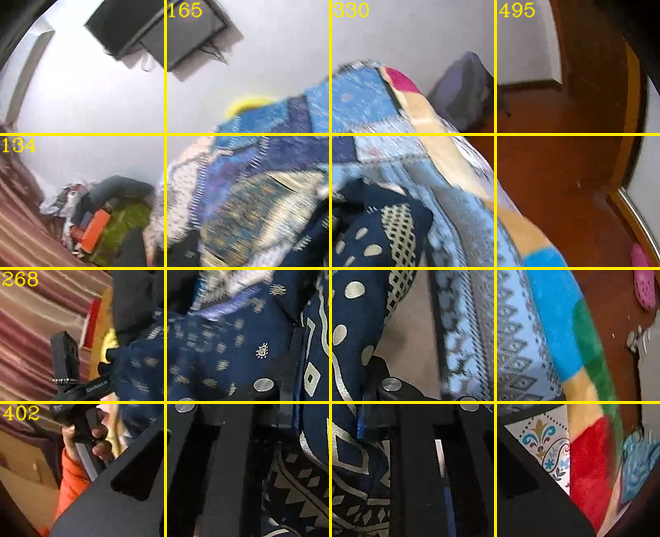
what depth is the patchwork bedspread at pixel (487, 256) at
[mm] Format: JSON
{"estimate_mm": 175}
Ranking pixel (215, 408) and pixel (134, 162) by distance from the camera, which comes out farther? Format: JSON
{"estimate": "pixel (134, 162)"}
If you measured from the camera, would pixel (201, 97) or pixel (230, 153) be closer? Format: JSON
{"estimate": "pixel (230, 153)"}
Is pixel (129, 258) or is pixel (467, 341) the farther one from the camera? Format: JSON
{"estimate": "pixel (129, 258)"}
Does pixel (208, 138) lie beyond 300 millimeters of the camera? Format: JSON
{"estimate": true}
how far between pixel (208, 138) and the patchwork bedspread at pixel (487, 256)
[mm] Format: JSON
{"estimate_mm": 754}
